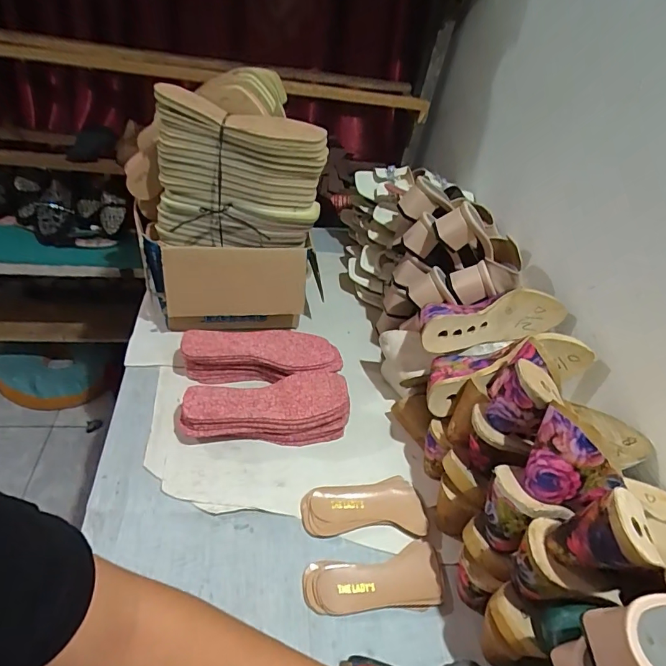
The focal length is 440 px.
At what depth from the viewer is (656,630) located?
29.9cm

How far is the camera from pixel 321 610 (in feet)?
1.670

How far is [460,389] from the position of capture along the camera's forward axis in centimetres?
59.5

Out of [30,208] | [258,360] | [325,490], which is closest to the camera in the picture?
[325,490]

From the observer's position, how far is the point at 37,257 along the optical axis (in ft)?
3.542

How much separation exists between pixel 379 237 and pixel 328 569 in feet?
2.000

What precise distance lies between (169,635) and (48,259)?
41.60 inches

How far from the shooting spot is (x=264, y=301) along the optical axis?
2.448 feet

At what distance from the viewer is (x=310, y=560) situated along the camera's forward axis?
548 millimetres

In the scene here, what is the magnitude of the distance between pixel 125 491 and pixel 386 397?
43.2cm

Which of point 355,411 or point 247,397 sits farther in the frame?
point 355,411

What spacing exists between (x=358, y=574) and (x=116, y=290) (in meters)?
1.530

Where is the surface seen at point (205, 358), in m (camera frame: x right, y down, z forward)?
(-0.198, 0.040, 0.687)

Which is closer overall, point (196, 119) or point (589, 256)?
point (196, 119)

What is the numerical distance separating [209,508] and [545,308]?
1.833 ft

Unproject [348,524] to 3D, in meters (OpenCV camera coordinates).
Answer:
(0.020, 0.255, 0.584)

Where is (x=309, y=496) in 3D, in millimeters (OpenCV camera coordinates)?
(-31, 220, 593)

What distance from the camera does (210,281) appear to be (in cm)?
71.0

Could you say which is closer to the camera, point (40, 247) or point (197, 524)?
point (197, 524)

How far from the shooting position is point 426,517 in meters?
0.606

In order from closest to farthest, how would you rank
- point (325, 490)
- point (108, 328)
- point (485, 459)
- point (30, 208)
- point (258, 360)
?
point (485, 459) → point (325, 490) → point (258, 360) → point (30, 208) → point (108, 328)

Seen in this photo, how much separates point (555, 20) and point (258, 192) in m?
0.620

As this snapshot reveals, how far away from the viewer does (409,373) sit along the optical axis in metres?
0.691
